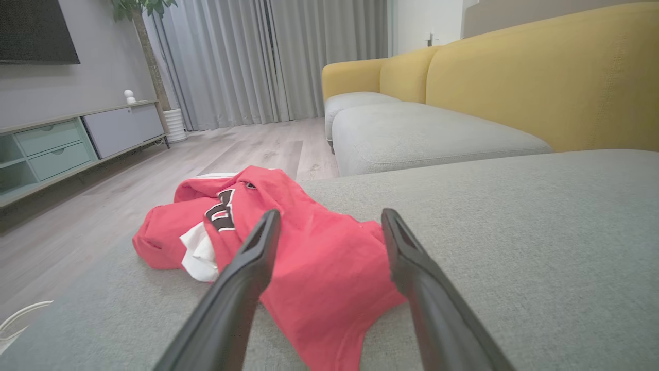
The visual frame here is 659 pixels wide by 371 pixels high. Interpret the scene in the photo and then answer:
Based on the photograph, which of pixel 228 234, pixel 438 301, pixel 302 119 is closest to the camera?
pixel 438 301

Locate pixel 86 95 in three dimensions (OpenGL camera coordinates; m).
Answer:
(-2.111, 0.885, -2.077)

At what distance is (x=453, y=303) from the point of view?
0.207 ft

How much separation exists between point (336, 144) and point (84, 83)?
2400 mm

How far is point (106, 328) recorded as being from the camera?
214 millimetres

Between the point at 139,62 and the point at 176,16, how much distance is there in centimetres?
82.9

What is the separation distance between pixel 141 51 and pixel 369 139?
342.7 cm

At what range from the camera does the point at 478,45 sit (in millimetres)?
1068

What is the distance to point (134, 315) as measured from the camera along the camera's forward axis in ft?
0.733

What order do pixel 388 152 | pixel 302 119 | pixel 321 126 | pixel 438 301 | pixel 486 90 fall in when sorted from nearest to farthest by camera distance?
pixel 438 301, pixel 388 152, pixel 486 90, pixel 321 126, pixel 302 119

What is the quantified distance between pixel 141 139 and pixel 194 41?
1779 millimetres

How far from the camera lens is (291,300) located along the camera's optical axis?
0.158 metres

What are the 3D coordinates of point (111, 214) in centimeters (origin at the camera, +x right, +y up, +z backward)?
(-116.1, -9.5, -130.2)

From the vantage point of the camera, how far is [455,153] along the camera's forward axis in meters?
0.650

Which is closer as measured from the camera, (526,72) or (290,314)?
(290,314)

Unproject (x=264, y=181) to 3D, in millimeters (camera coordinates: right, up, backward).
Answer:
(-69, 17, -266)

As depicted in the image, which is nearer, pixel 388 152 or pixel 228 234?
pixel 228 234

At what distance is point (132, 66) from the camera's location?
2661 mm

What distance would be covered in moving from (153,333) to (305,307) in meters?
0.147

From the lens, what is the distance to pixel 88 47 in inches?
83.32

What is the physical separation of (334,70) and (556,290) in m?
2.842

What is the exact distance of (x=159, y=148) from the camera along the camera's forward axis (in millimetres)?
2717

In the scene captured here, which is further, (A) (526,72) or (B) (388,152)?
(A) (526,72)
